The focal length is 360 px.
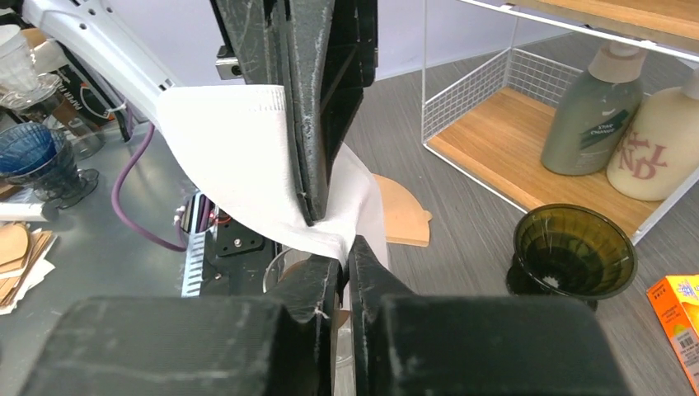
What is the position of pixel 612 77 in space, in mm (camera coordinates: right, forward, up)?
(272, 368, 127)

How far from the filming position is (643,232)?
393mm

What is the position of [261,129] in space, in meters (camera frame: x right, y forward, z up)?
(-0.029, 0.114, 0.022)

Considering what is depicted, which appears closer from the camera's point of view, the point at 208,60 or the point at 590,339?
the point at 590,339

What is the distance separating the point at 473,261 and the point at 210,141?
392mm

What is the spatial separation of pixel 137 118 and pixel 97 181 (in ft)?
0.598

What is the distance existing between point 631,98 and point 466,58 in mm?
372

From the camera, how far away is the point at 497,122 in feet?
1.851

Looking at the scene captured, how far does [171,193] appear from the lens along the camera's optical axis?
61.0 centimetres

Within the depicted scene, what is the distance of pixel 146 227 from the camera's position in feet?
1.870

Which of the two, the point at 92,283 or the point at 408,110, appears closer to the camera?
the point at 92,283

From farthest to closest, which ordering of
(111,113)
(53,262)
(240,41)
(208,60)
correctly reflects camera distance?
(111,113) → (208,60) → (53,262) → (240,41)

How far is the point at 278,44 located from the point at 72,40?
1.223ft

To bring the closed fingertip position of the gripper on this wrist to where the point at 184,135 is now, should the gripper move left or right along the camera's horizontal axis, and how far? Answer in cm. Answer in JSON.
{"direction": "left", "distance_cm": 4.9}

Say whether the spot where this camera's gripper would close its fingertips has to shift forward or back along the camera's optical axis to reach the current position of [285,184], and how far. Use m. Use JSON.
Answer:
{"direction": "back", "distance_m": 0.029}

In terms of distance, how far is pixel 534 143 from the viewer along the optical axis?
52.3 centimetres

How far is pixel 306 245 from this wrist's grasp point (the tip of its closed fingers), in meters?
0.033

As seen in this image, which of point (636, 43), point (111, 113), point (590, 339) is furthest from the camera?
point (111, 113)

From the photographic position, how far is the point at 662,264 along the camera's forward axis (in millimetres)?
397

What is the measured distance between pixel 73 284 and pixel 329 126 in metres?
0.563

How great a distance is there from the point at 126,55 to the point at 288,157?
36.6 cm

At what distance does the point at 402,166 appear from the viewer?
1.822 ft

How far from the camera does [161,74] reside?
1.320ft

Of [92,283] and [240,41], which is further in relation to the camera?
[92,283]

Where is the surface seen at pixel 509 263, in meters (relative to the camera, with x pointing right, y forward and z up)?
(0.190, 0.428, -0.078)

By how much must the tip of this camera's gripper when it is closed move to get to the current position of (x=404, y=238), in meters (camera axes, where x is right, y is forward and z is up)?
(0.073, 0.322, -0.034)

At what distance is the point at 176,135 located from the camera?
110 millimetres
